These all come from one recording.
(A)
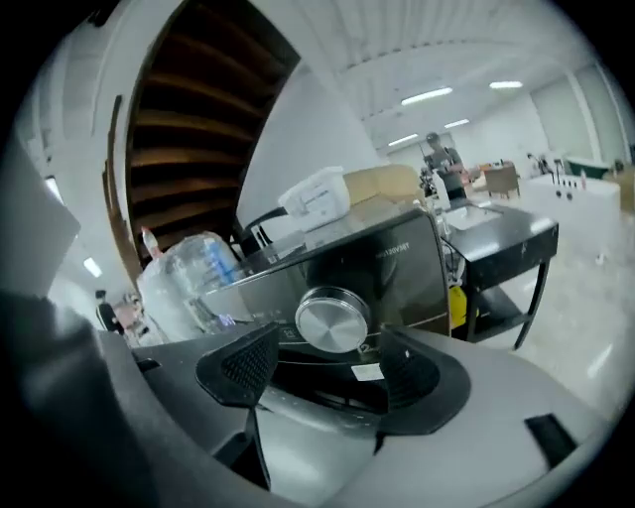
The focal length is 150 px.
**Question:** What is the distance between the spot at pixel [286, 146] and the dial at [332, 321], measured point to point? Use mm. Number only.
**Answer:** 1737

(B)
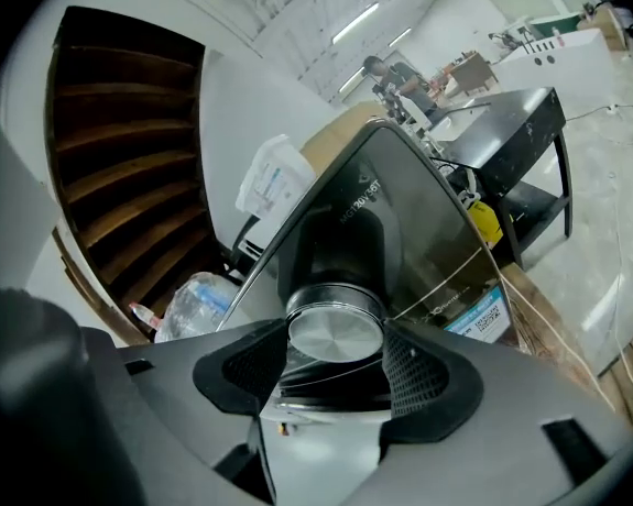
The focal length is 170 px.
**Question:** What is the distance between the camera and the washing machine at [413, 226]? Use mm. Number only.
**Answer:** 72

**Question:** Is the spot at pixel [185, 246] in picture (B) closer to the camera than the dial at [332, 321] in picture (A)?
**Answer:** no

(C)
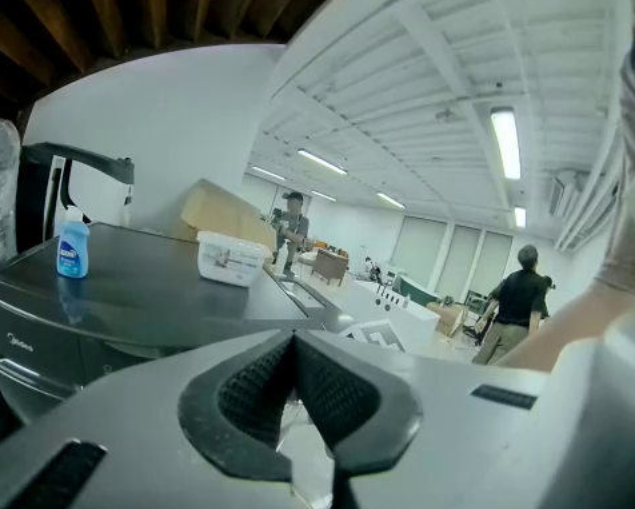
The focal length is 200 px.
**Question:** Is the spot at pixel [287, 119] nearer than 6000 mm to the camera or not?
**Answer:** yes

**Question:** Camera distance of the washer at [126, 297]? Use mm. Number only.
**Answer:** 224

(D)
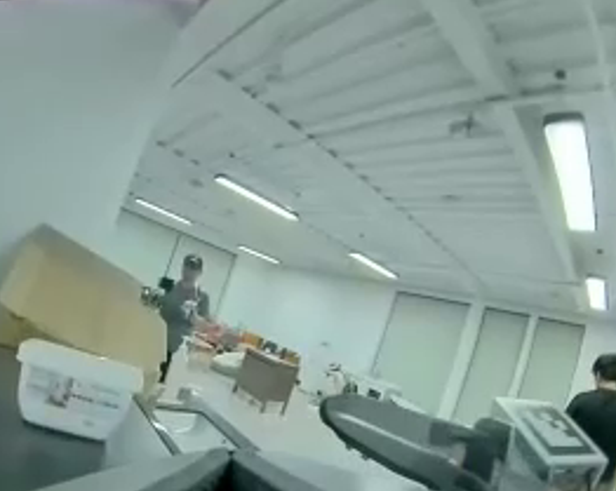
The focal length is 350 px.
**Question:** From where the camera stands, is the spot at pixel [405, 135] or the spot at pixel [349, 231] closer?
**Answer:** spot at pixel [405, 135]

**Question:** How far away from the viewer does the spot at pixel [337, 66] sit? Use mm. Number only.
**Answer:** 2177

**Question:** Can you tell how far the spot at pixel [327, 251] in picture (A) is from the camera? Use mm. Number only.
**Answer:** 115

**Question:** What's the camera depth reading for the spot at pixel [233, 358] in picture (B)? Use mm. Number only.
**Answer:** 54

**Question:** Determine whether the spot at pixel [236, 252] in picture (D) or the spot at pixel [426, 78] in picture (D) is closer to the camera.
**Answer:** spot at pixel [426, 78] in picture (D)

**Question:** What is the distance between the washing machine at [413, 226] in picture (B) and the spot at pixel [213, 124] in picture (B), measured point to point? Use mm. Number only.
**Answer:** 1875

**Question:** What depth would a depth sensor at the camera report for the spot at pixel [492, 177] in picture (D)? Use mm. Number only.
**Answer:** 2800

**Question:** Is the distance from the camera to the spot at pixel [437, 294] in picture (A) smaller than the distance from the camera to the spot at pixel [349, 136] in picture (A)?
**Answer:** yes

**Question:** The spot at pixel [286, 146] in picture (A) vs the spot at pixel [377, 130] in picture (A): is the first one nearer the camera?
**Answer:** yes

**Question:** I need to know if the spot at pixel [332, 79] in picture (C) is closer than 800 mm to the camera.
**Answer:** no

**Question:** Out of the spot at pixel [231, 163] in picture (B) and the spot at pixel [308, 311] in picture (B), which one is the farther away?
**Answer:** spot at pixel [231, 163] in picture (B)

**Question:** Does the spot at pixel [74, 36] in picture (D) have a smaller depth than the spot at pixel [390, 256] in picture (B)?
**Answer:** no

